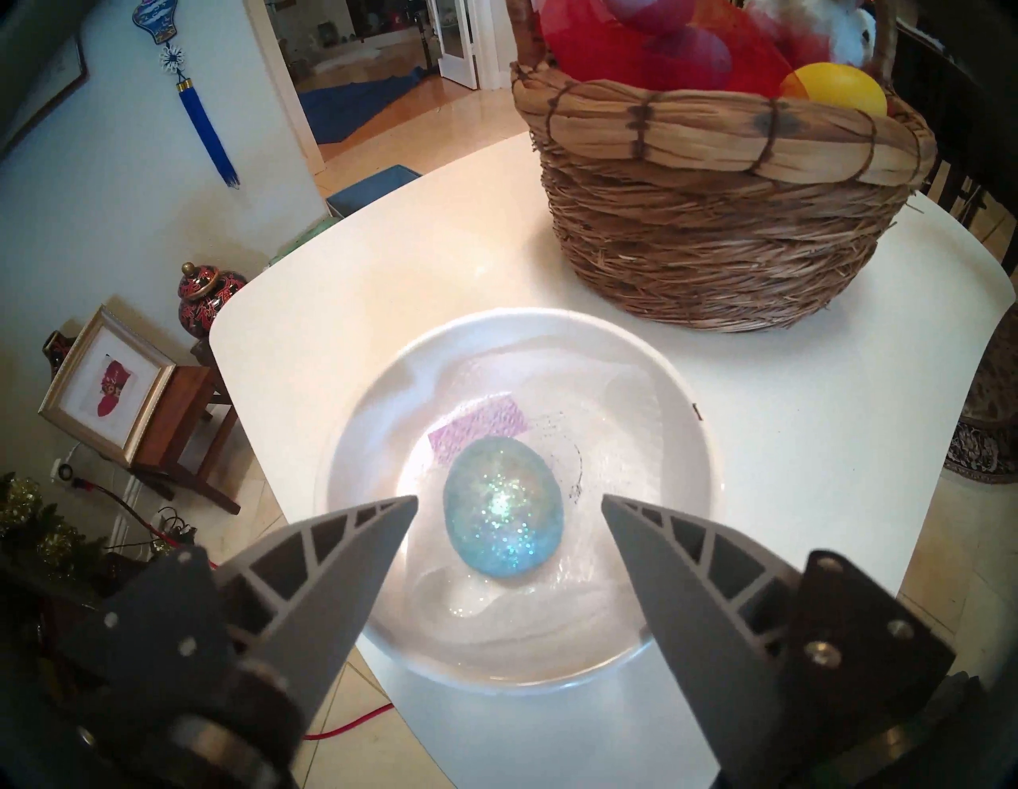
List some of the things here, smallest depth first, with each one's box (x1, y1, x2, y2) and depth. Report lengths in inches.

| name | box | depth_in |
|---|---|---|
| brown wicker basket | [513, 64, 936, 332] | 5.7 |
| white bowl | [315, 309, 722, 693] | 6.6 |
| small wooden table | [211, 134, 1014, 789] | 6.8 |
| small wooden table | [130, 366, 240, 515] | 33.8 |
| red ornate jar | [178, 262, 247, 340] | 34.7 |
| blue rug | [299, 67, 425, 144] | 114.0 |

